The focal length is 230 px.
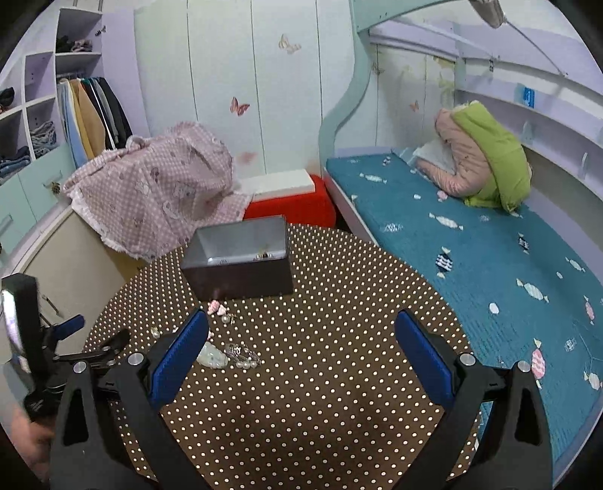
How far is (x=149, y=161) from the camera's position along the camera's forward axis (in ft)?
2.259

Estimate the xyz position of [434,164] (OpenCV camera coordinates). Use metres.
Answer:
(0.772, -0.472, 1.134)

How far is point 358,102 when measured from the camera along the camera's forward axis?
1278 mm

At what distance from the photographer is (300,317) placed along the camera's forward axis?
279 mm

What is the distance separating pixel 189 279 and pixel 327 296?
7.28 inches

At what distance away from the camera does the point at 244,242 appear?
0.362 m

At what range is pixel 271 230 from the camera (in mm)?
349

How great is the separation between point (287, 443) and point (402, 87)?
181.6cm

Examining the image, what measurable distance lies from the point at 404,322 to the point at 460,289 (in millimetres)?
681

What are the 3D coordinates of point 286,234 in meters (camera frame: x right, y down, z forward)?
(-0.020, -0.014, 0.304)

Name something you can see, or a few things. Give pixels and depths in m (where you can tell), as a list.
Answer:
- pearl clip [243,356]: 0.238 m
- dark metal box [241,260]
- round brown polka-dot table [320,377]: 0.216 m
- red stool [294,204]: 1.304 m
- blue bed [490,256]: 0.680 m
- pink-green jacket [482,158]: 0.824 m

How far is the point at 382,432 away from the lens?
15.8 cm

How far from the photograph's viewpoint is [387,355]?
0.225 metres

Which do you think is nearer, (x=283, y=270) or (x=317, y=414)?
(x=317, y=414)

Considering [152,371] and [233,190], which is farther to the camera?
[233,190]

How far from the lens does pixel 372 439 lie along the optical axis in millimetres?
153

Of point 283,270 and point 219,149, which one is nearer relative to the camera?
point 283,270

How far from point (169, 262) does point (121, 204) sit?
23.06 inches
